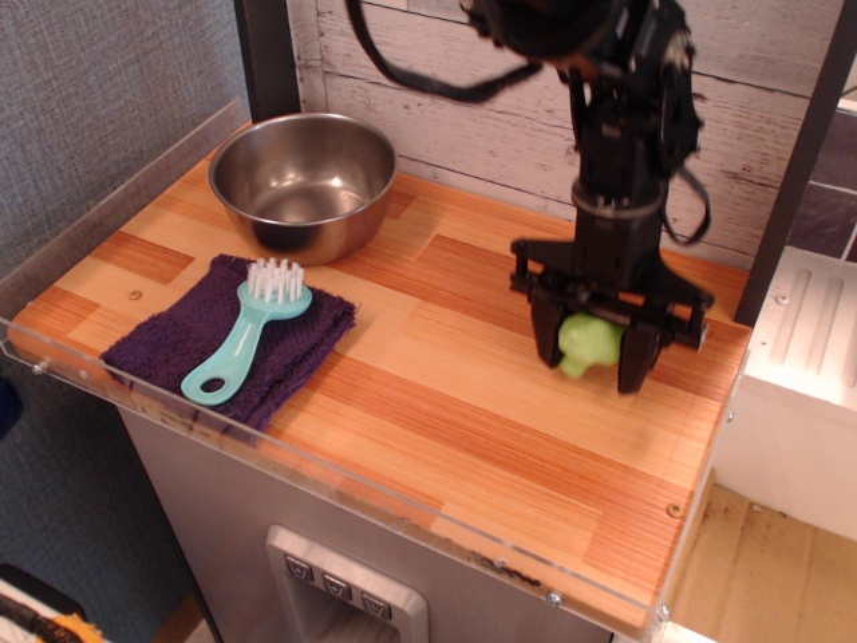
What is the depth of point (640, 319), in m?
0.395
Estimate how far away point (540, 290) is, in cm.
41.1
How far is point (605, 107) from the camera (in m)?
0.356
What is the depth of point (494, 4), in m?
0.256
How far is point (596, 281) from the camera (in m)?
0.390
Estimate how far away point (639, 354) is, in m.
0.398
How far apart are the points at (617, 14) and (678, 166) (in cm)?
11.8
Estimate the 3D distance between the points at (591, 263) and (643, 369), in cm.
6.1
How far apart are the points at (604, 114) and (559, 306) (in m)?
0.103
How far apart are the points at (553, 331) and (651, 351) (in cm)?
5.4
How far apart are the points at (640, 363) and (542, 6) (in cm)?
21.0
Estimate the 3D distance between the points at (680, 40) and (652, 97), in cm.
2.4
